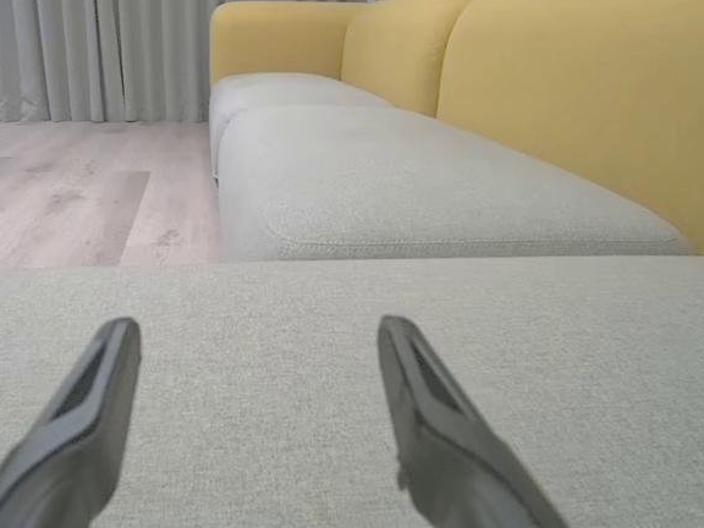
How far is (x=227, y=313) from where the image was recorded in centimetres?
38.1

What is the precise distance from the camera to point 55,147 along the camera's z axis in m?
2.69

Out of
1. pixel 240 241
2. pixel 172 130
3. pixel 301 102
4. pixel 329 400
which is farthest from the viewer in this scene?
pixel 172 130

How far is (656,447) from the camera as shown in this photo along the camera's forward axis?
286 mm

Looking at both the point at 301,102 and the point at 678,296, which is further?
the point at 301,102

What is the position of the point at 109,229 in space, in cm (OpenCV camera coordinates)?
(-70.4, -10.4, 165.8)

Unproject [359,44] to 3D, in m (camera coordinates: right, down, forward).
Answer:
(0.024, -0.908, 2.544)

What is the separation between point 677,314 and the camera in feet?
1.38

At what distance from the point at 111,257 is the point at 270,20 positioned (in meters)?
1.74

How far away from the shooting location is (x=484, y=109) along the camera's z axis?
1472mm

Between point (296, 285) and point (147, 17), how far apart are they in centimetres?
352.7

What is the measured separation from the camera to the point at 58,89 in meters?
3.42

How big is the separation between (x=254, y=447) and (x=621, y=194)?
87.6cm

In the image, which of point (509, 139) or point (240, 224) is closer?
point (240, 224)

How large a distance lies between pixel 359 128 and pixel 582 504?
3.274 ft

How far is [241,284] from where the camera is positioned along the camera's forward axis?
434 mm

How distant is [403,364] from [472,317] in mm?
307

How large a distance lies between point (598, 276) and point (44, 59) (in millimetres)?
3696

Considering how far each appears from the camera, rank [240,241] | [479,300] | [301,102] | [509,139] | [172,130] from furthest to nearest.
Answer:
[172,130] → [301,102] → [509,139] → [240,241] → [479,300]

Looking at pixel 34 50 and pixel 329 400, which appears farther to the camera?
pixel 34 50

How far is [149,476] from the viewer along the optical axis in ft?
0.77

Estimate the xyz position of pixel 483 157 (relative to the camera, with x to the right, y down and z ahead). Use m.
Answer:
(0.209, -0.173, 1.025)

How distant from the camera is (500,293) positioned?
0.44 metres
